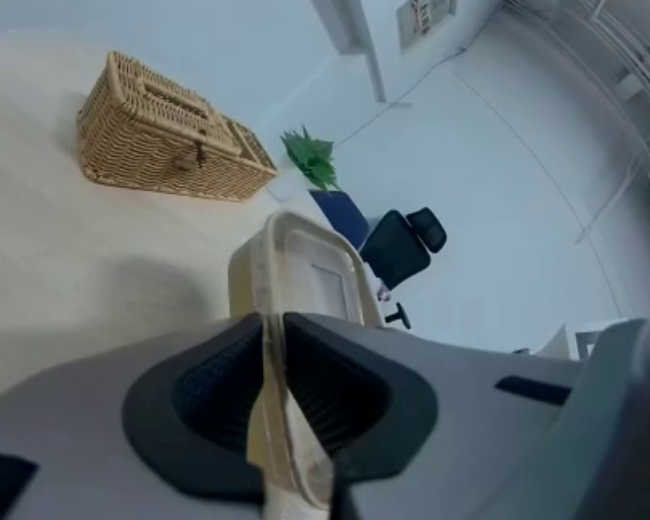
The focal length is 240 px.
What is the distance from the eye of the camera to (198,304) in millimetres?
228

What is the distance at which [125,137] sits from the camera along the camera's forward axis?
0.145 meters

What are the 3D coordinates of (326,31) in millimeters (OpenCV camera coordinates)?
(75, -1123, 886)

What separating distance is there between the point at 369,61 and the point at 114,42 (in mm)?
1360

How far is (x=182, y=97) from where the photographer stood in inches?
8.30

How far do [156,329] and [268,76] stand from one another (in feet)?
4.164

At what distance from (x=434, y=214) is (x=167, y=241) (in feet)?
6.081

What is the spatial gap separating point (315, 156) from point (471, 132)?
170.1cm

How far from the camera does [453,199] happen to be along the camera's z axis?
5.626ft

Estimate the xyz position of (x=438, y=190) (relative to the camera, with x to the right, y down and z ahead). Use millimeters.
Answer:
(858, -476, 1730)

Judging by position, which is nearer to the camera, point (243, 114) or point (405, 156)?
point (243, 114)

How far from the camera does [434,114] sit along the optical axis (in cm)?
163.0

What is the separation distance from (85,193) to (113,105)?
90 millimetres

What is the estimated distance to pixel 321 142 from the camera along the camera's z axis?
55.5 cm

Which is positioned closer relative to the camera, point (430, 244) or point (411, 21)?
point (411, 21)

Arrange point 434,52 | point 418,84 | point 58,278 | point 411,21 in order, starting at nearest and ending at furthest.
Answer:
point 58,278 < point 411,21 < point 434,52 < point 418,84

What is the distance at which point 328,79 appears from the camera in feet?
3.902

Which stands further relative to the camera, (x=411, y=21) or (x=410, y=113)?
(x=410, y=113)

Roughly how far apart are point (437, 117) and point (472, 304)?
1.398 metres

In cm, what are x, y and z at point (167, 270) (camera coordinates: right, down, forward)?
(-15.3, 1.7, 21.0)

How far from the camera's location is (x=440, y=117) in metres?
1.623

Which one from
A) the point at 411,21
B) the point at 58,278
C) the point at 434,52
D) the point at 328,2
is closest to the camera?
the point at 58,278

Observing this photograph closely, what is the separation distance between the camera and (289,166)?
20.06 inches
